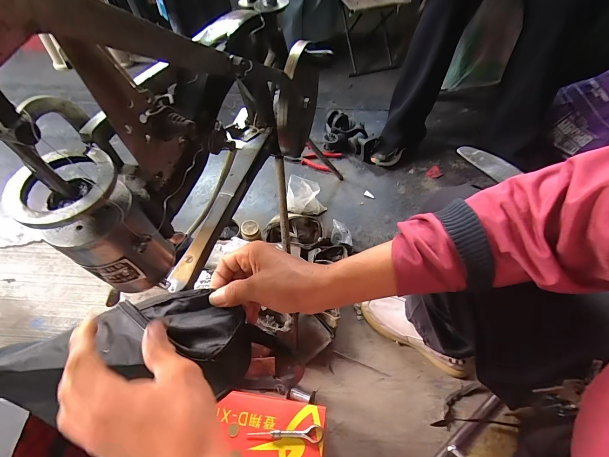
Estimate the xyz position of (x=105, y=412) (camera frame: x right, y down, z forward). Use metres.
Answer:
(-0.139, 0.128, 0.212)

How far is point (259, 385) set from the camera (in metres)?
0.668

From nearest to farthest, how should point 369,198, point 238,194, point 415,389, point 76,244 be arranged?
point 76,244 < point 238,194 < point 415,389 < point 369,198

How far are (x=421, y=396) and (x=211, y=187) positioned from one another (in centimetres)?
79.9

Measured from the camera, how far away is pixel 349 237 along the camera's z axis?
810 mm

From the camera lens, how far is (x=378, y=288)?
1.030ft

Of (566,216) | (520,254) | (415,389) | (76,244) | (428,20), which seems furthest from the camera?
(428,20)

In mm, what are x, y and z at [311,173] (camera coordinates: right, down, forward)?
(24, -184, 1012)

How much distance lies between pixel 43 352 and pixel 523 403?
57.4 centimetres

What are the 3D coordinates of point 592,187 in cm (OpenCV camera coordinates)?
(21.3, -3.0, 22.4)

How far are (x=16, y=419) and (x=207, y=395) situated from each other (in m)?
0.409

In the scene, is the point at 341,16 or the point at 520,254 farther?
the point at 341,16

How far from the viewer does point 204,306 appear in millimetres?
320

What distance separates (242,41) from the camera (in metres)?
0.361

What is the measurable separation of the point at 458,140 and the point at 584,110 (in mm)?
312

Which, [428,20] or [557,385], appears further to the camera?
[428,20]

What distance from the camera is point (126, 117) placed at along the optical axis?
0.202 meters

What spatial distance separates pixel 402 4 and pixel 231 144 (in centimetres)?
91.7

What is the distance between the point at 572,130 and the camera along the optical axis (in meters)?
0.838

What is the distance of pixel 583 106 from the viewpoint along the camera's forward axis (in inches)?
31.90

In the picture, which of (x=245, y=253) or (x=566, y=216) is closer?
(x=566, y=216)

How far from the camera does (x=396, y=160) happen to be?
1.000 metres

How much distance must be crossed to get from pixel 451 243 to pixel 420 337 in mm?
442
